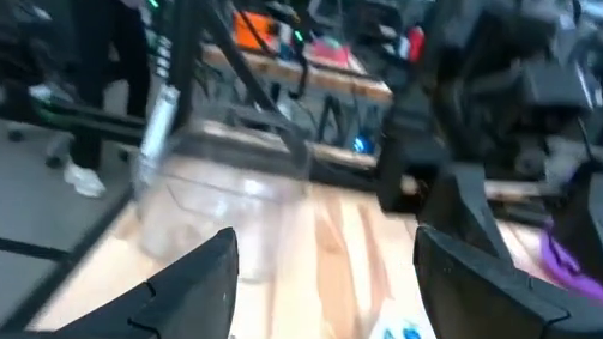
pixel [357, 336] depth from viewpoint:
35.9 centimeters.
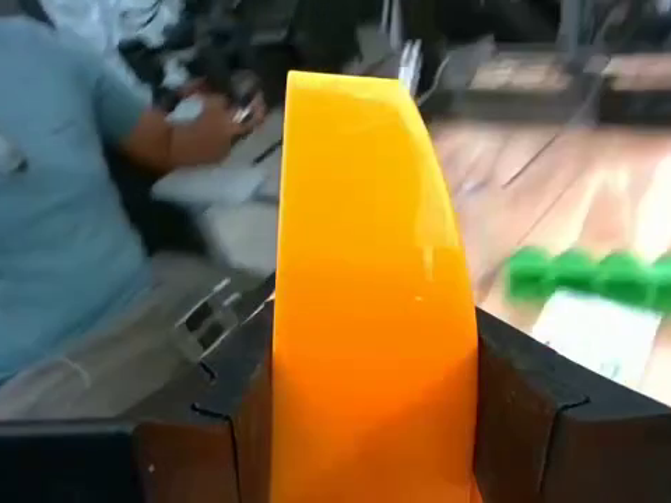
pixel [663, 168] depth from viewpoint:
43.5 centimeters.
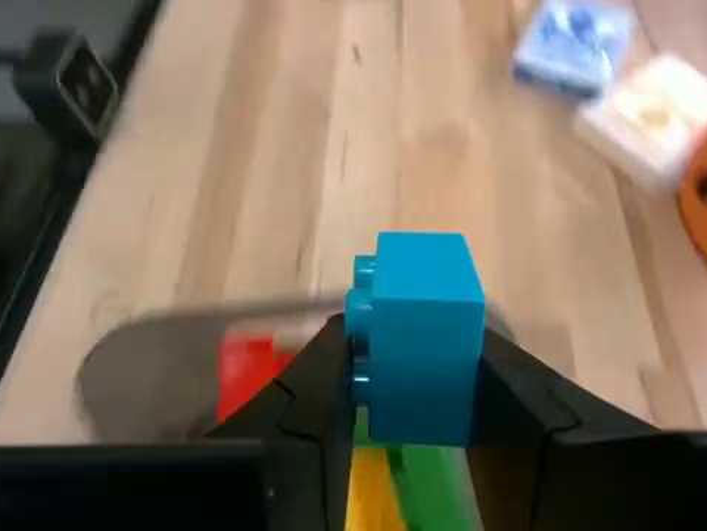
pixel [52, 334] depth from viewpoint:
24.3 centimeters.
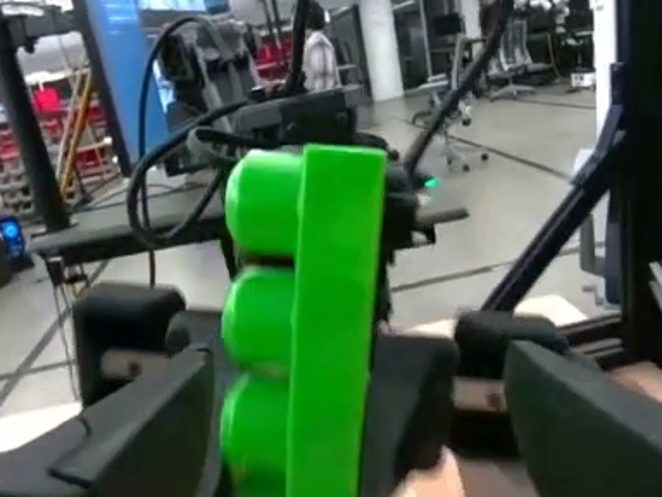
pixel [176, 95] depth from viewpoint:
49.7 centimeters.
